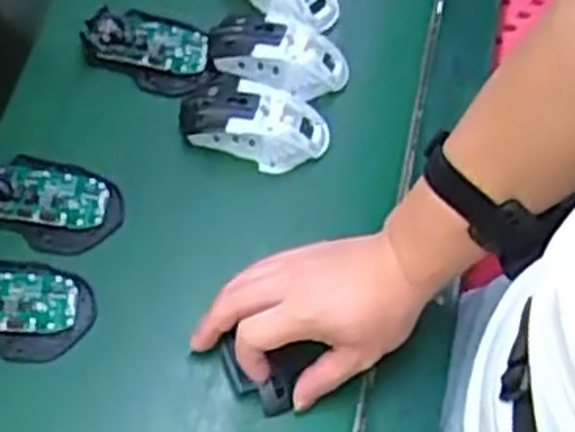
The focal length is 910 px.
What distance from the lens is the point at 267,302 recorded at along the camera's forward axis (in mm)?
589

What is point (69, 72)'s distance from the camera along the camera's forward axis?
0.74 m

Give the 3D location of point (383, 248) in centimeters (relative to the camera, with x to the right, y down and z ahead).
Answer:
(6.1, 2.1, 59.1)

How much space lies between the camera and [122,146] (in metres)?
0.71

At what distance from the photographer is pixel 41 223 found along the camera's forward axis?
67.3 cm

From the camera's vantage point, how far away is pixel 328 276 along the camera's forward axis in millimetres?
590

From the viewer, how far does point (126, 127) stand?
72.3cm

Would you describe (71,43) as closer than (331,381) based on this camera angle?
No

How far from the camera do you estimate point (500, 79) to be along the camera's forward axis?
512 millimetres

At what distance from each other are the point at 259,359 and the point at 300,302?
50 mm

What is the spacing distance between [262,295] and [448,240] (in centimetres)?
12.5

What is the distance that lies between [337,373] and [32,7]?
17.43 inches

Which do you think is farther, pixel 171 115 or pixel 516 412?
pixel 171 115

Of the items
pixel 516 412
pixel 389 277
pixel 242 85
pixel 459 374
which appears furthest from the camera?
pixel 242 85

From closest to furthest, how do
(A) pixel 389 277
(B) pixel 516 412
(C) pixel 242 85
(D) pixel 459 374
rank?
1. (B) pixel 516 412
2. (A) pixel 389 277
3. (D) pixel 459 374
4. (C) pixel 242 85

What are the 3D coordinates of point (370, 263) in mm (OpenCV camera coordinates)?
(53, 31, 586)

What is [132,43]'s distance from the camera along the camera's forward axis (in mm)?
757

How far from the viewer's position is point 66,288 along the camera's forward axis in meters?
0.64

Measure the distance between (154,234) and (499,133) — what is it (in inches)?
11.61

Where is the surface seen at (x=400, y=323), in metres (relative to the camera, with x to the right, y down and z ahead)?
(0.071, 0.068, 0.580)

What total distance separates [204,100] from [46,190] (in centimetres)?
14.2

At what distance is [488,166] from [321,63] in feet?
0.83

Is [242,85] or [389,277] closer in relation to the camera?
[389,277]
